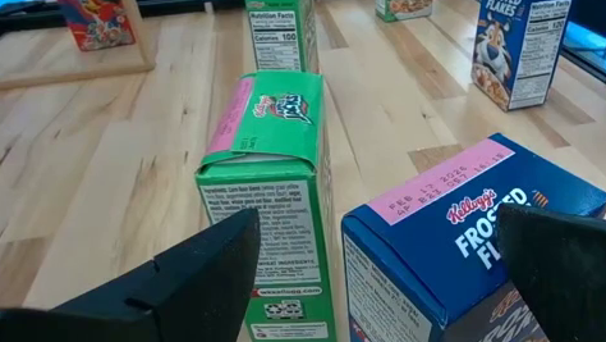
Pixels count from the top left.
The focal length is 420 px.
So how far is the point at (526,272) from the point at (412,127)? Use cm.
Best guess: 29.3 cm.
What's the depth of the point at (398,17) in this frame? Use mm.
Estimated at 585 mm.
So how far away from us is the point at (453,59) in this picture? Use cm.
Roughly 47.2 cm.
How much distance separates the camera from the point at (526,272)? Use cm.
Close to 8.9 cm.
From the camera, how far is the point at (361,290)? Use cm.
About 12.6 cm.
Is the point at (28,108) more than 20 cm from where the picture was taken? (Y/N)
Y.
